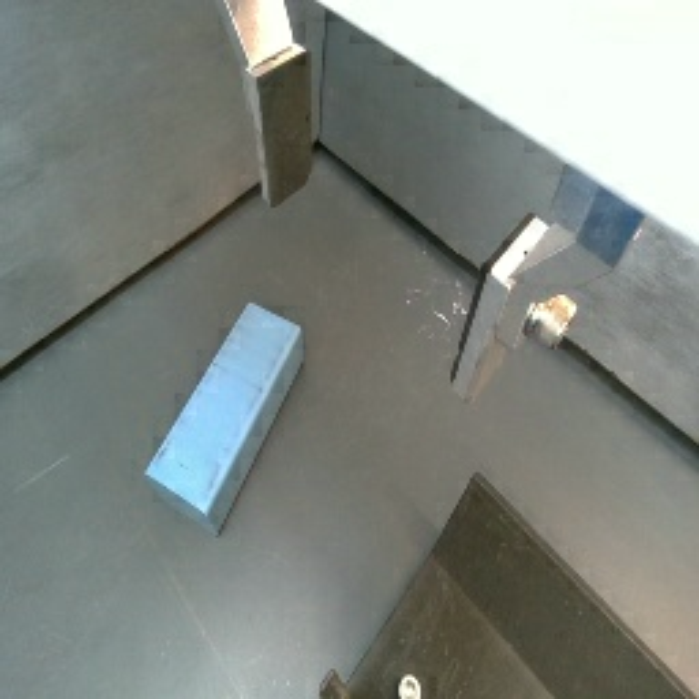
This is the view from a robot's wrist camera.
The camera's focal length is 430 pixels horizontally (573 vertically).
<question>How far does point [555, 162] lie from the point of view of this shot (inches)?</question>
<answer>11.4 inches</answer>
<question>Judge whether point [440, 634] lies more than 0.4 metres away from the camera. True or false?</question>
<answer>false</answer>
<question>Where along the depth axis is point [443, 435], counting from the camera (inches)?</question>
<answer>10.3 inches</answer>
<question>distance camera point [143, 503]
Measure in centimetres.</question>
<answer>24.0 centimetres</answer>
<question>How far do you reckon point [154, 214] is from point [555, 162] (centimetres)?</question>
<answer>28.9 centimetres</answer>
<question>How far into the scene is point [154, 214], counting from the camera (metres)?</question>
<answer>0.318 metres</answer>
